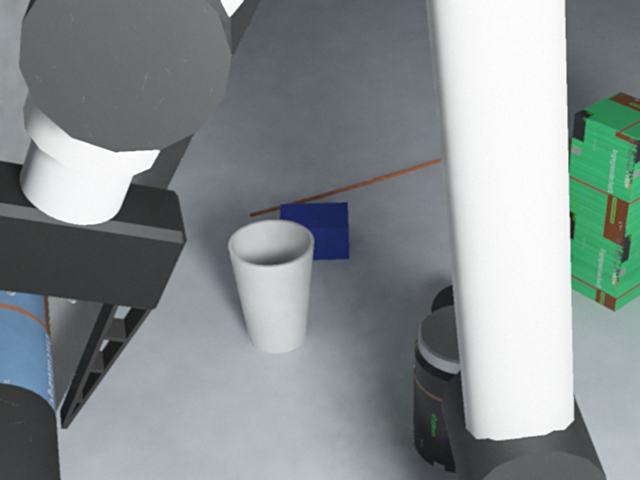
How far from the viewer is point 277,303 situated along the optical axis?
1102 mm

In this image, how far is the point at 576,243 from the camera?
1185 mm

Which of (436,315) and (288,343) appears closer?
(436,315)

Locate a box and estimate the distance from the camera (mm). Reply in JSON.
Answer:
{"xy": [606, 201], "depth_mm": 1129}

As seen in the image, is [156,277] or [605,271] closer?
[156,277]

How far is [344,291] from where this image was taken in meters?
1.23

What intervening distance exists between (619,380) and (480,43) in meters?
0.61

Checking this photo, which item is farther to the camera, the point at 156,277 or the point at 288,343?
the point at 288,343

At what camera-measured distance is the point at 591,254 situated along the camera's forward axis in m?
1.17

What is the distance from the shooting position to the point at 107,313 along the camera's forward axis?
66.7 cm

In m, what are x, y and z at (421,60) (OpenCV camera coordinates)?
(0.153, -0.270, 1.712)

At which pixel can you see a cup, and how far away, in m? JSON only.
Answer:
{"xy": [273, 285], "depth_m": 1.086}

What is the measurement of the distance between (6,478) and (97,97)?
10.15 inches

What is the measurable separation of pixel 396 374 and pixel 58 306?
47.3 cm

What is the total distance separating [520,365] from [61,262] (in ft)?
0.90

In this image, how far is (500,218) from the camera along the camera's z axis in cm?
62.0

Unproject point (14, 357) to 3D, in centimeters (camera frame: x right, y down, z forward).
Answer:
(-19.2, 7.4, 71.5)

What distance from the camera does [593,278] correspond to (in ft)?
3.89

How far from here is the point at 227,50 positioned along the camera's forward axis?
1.630ft
